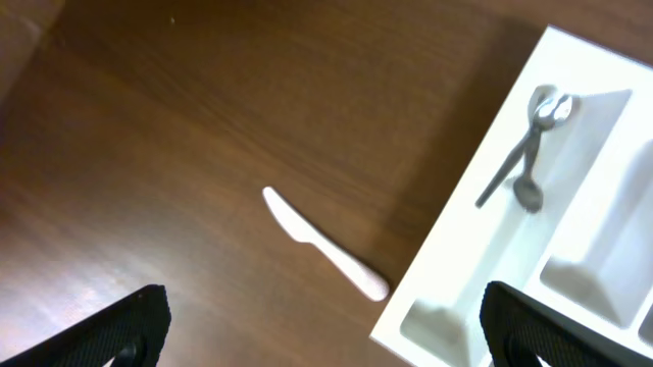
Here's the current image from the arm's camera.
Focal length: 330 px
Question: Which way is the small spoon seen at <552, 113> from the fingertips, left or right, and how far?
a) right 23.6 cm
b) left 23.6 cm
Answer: a)

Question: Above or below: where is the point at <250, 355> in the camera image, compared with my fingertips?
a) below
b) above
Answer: a)

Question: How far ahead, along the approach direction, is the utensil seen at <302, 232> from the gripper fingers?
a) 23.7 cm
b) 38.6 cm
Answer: a)

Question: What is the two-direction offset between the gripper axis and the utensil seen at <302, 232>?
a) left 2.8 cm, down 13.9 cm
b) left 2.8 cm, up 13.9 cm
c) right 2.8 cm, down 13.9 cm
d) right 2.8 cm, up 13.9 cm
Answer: a)

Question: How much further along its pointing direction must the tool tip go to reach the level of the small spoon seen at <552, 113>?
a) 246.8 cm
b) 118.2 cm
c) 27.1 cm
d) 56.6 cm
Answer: c)

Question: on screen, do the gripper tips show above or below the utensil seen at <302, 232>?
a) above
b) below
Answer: b)

